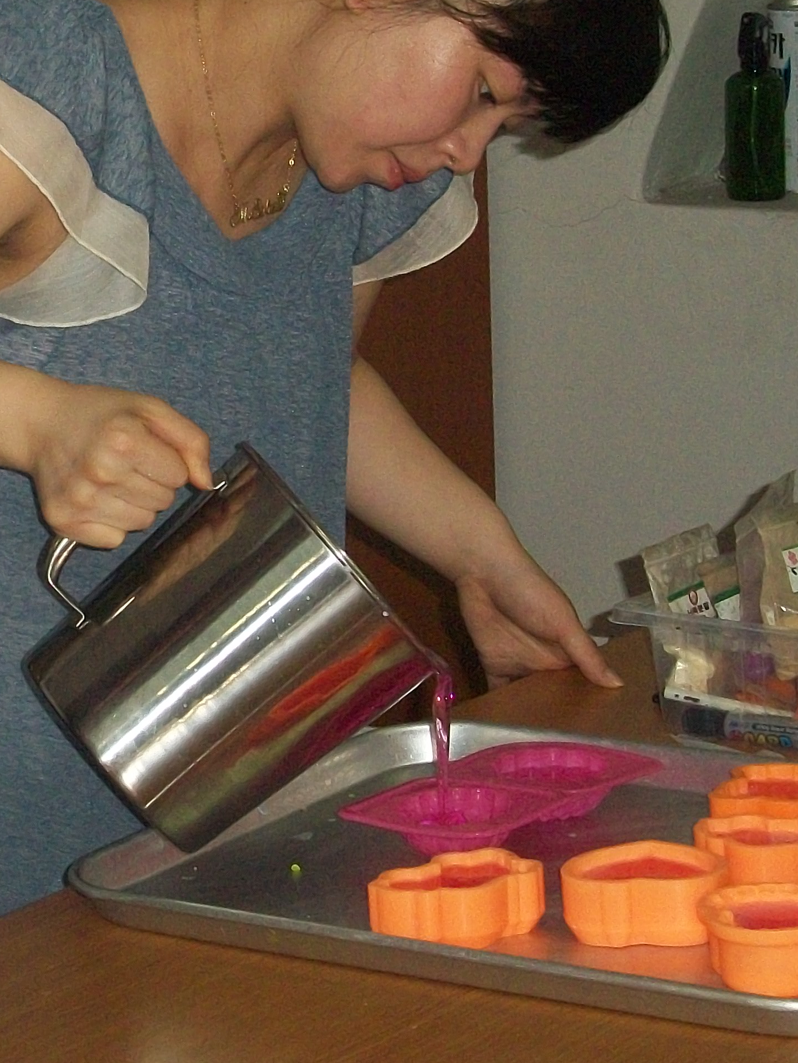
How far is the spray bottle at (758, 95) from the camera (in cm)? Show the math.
Edges: (754, 12), (754, 202)
Physical size ~ 18.1 cm
Size in the image = 202 - 12 = 190 px
Focal length ~ 3980 px
Depth = focal length * physical size / size in the image = 3980 * 18.1 / 190 = 379.1 cm
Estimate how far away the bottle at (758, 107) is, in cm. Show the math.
Edges: (756, 12), (754, 201)
Physical size ~ 18.0 cm
Size in the image = sqrt((756 - 754)**2 + (201 - 12)**2) = 189 px
Depth = focal length * physical size / size in the image = 3980 * 18.0 / 189 = 379.0 cm
